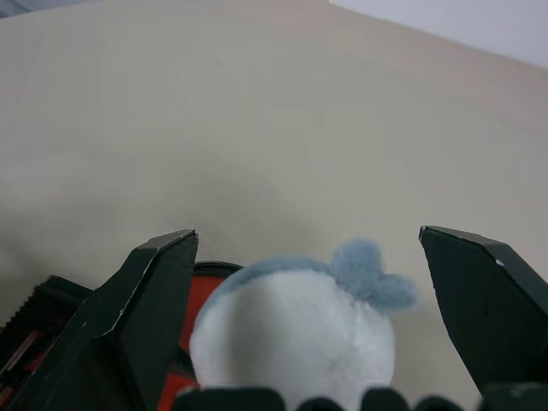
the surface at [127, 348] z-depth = 0.060 meters.
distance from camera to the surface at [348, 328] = 0.115 meters.
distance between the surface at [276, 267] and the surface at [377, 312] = 0.043 meters.
